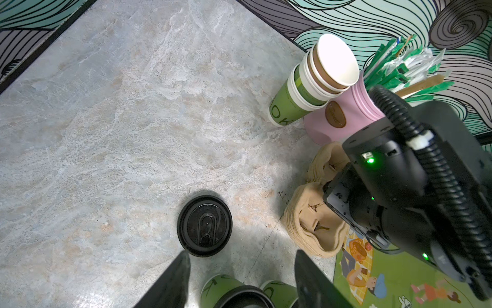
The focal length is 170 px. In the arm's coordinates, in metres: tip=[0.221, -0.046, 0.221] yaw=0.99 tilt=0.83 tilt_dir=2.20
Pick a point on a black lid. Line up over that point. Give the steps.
Black lid: at (205, 218)
Where the gripper would land: (196, 230)
Gap right in the picture ≈ 0.014 m
Gap up in the picture ≈ 0.017 m
Picture right, in the arm's axes = (cos(yaw), sin(yaw)) = (cos(0.99), sin(0.99)) = (0.549, 0.836)
Picture up, in the arm's axes = (-sin(yaw), cos(yaw)) = (-0.836, 0.549)
Move = gap right · picture right + gap up · picture up = 0.014 · (0.549, 0.836) + 0.017 · (-0.836, 0.549) = (-0.007, 0.021) m
New position = tip + move = (0.221, -0.046) + (-0.007, 0.021) = (0.214, -0.025) m
Length of the move = √((-0.007)² + 0.021²) = 0.022 m
Lined up already (within 0.02 m)? 0.022 ≥ 0.02, so no
